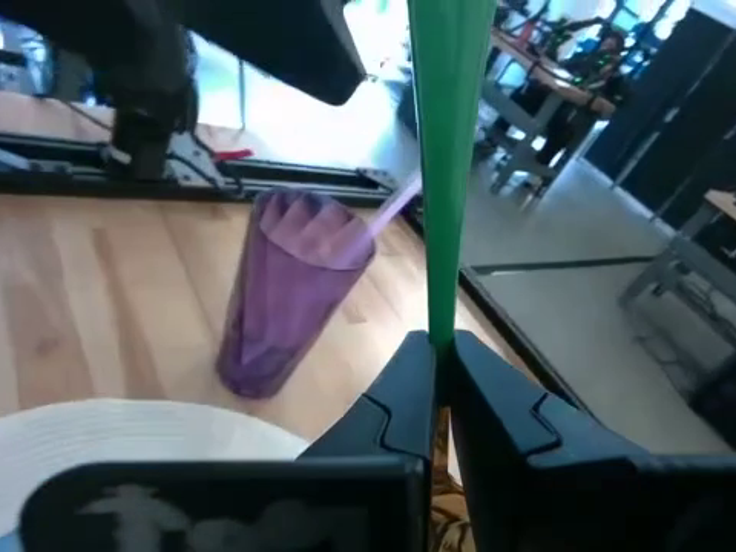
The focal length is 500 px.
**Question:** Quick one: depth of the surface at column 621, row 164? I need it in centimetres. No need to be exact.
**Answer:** 469 centimetres.

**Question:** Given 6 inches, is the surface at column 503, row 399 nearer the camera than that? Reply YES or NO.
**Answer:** YES.

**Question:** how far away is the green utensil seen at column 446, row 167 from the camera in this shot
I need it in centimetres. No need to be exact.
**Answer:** 9 centimetres.

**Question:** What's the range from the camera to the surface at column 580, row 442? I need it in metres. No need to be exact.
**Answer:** 0.06 metres.

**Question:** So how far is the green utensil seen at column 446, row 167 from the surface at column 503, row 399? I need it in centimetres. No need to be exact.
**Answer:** 4 centimetres.

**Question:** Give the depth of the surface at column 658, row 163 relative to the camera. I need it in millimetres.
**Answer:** 4433 millimetres.

